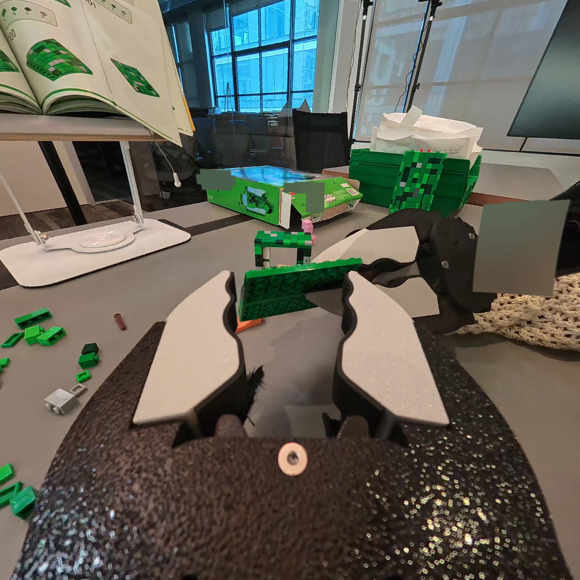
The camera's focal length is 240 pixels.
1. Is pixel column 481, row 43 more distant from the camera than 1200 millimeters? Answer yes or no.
Yes
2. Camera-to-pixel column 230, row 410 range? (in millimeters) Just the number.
72
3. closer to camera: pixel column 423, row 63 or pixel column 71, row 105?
pixel column 71, row 105
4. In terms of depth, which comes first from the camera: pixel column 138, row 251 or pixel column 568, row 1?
pixel column 138, row 251
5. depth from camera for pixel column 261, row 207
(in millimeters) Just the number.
507
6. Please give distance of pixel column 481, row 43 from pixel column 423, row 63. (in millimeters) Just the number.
610
